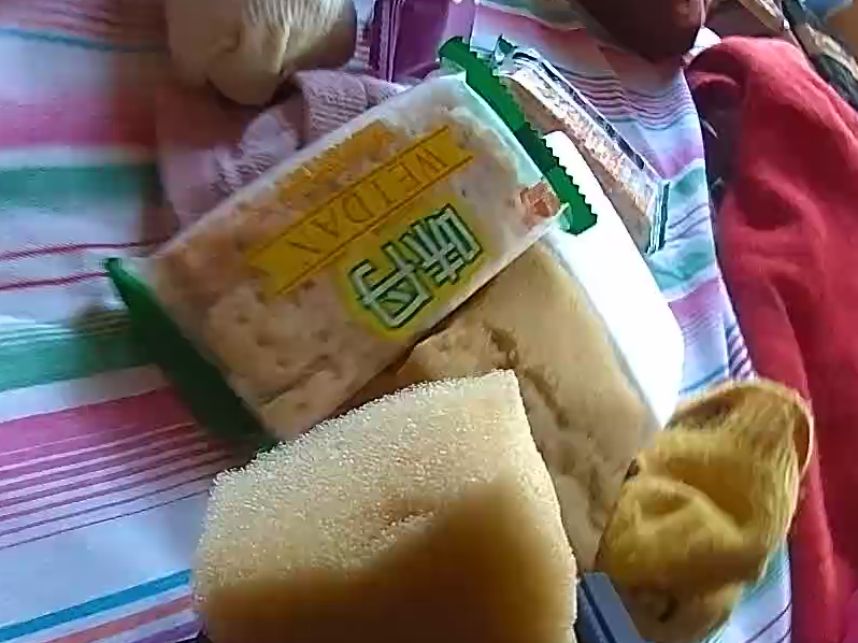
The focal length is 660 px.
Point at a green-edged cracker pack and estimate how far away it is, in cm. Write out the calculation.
Pixel: (346, 260)
Edge pixels: (293, 160), (427, 333)
Apparent size = sqrt((427 - 293)^2 + (333 - 160)^2) = 219 px
Real size ≈ 4.8 cm
Depth = focal length * real size / apparent size = 660 * 4.8 / 219 = 14.5 cm
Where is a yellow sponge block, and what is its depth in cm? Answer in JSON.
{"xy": [389, 551], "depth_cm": 8.5}
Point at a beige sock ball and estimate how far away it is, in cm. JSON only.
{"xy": [255, 2], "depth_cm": 14.6}
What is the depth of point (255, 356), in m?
0.130
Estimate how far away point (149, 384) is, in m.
0.133
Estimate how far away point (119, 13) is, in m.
0.159
